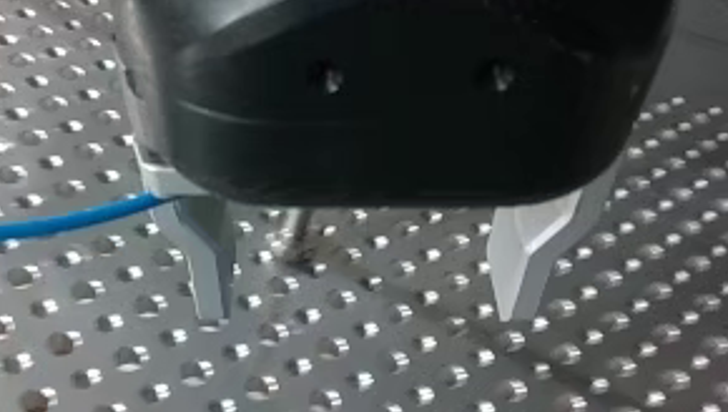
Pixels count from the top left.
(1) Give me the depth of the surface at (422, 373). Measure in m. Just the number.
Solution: 0.245
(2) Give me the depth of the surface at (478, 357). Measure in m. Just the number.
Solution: 0.255
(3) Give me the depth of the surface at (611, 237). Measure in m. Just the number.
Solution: 0.313
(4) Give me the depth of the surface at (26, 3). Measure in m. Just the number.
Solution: 0.321
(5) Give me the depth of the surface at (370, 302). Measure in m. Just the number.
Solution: 0.259
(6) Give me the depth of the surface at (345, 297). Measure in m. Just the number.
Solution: 0.259
